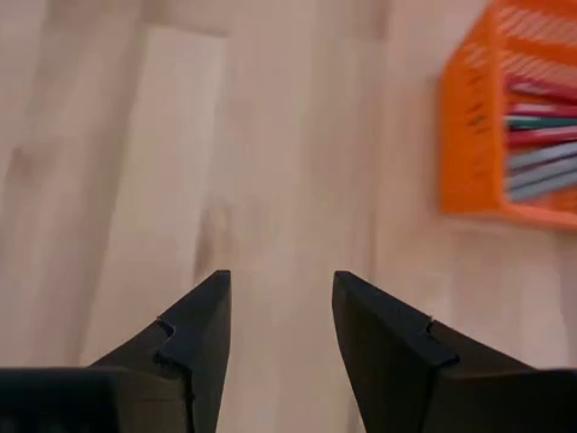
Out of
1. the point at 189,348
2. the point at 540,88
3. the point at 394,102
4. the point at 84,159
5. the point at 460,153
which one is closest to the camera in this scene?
the point at 189,348

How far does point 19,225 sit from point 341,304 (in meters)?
0.15

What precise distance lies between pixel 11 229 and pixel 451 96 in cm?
23.2

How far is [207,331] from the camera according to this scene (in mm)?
70

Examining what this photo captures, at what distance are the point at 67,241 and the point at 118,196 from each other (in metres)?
0.03

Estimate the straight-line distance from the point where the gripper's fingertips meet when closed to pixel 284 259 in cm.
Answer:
8.8

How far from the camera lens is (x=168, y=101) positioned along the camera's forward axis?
19.5 centimetres

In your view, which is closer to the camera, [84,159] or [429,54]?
[84,159]

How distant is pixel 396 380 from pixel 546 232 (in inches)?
8.51

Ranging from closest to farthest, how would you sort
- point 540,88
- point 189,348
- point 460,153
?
1. point 189,348
2. point 460,153
3. point 540,88

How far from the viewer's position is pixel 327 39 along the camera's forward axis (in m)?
0.23

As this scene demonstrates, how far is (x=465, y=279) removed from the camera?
0.736ft

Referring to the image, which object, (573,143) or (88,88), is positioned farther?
(573,143)

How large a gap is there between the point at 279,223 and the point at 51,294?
4.39 inches

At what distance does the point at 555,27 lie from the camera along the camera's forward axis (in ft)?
0.71

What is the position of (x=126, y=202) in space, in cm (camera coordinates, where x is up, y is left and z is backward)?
(0.7, 7.7, -18.1)

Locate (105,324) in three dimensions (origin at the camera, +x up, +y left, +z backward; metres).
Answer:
(-0.049, 0.083, -0.169)

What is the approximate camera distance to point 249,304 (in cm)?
18.9

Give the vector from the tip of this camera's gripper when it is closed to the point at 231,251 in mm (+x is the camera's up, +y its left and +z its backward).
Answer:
(2, 28, -81)

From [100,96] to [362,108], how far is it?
0.14 metres

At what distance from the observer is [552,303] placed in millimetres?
237

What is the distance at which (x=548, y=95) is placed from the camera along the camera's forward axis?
0.25 meters

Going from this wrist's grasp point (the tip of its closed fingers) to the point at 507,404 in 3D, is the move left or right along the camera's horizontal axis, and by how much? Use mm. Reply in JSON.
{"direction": "right", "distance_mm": 26}

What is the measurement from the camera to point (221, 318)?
8.2cm

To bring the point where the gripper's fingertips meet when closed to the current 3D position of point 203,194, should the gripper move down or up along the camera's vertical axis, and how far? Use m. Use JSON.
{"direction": "up", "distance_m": 0.031}

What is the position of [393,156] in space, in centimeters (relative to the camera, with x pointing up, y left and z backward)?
(3.3, -5.8, -22.5)

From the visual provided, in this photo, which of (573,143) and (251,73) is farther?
(573,143)
